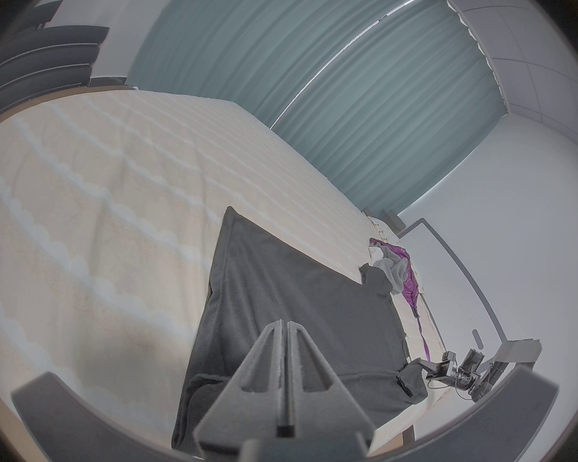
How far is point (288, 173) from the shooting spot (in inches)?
24.95

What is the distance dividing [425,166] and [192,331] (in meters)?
2.257

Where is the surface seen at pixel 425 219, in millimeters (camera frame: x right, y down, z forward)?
(1476, -137, 1557)

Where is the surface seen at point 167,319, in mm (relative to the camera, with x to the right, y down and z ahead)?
(-102, 74, 113)

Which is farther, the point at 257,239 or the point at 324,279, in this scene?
the point at 324,279

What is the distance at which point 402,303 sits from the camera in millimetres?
661

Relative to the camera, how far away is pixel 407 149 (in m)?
1.440

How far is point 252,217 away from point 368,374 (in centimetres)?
34.3

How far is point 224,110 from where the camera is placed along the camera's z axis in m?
0.710

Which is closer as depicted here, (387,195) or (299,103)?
(299,103)

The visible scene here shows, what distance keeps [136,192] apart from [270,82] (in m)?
1.591

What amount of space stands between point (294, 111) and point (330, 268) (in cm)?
148.3

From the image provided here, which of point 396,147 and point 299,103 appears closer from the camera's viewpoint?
point 299,103

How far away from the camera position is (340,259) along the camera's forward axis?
0.448 m

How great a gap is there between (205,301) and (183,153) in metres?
0.271

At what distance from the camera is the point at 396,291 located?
60.5 cm

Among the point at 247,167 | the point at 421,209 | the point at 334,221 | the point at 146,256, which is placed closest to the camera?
the point at 146,256

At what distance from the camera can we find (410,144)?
1.401 meters

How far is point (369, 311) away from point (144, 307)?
1.414ft

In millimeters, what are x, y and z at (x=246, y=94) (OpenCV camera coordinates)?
(-362, -1199, 1234)

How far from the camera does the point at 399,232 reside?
1.744 m

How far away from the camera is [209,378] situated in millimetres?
96

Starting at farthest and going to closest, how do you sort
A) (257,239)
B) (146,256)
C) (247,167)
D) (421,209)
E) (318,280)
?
(421,209) → (247,167) → (318,280) → (257,239) → (146,256)
